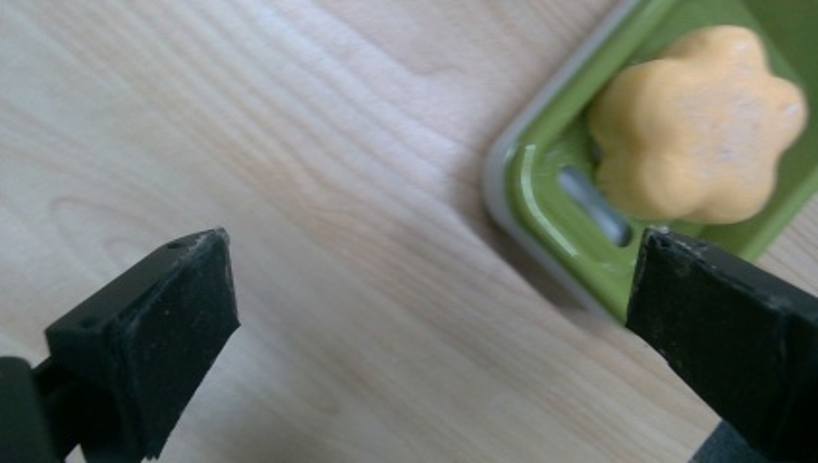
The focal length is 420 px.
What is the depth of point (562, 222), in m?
0.125
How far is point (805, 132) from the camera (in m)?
0.159
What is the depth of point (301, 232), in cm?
15.6
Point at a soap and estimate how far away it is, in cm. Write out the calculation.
Position in the image: (699, 120)
Endpoints: (655, 58), (747, 219)
Size in pixels = sqrt((747 - 655)^2 + (219 - 58)^2) = 185 px
Physical size ≈ 6.1 cm
Distance = focal length * physical size / size in pixels = 420 * 6.1 / 185 = 13.8 cm
